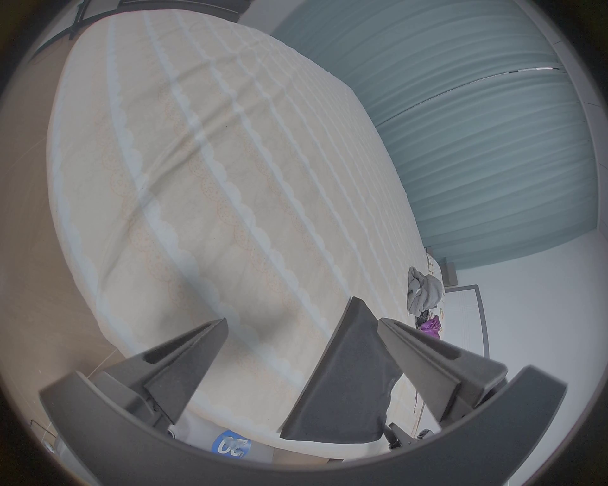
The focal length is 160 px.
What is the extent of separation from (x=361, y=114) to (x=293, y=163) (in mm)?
936

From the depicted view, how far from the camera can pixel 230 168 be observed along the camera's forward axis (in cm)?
16.0

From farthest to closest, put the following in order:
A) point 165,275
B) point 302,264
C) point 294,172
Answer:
1. point 294,172
2. point 302,264
3. point 165,275

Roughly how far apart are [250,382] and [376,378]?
0.27 metres

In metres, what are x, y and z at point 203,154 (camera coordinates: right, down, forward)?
(-0.102, -0.090, 0.140)

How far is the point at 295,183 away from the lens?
0.752 ft

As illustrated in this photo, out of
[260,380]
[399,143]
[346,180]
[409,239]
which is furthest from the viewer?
[399,143]

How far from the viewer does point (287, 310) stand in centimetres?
17.4

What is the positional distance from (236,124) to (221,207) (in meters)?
0.12

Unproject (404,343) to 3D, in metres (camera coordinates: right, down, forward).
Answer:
(0.048, 0.048, 0.063)

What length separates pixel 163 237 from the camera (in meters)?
0.11

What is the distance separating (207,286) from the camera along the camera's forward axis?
123 mm

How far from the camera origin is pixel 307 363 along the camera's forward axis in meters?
0.18

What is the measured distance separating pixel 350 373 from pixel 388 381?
0.595 feet

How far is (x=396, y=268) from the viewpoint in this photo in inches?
18.93

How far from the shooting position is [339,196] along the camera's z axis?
311 millimetres

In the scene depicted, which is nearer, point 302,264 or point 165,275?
point 165,275

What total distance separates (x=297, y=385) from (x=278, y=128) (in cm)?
36.0

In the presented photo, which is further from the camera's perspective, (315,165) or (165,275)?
(315,165)

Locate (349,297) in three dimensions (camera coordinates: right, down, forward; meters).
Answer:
(0.079, 0.093, 0.264)

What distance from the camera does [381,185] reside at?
56.5 cm

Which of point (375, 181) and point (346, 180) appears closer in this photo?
point (346, 180)

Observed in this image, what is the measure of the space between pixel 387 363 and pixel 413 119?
5.379ft
